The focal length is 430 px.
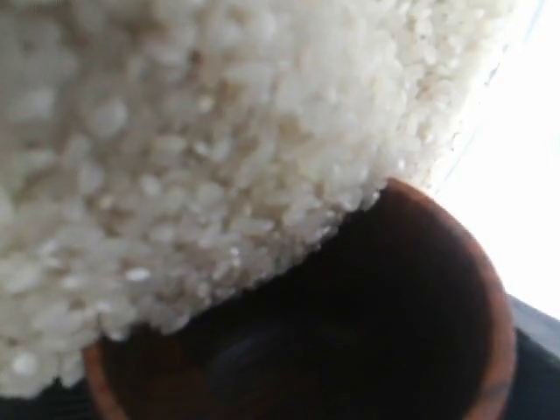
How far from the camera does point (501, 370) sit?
67 mm

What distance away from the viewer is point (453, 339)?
90 mm

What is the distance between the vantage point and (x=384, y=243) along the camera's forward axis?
104mm

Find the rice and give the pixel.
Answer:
(176, 131)

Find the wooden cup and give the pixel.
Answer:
[367,342]

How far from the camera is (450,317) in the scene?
0.091 meters

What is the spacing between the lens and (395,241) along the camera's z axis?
10.2cm

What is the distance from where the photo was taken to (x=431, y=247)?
0.094 m
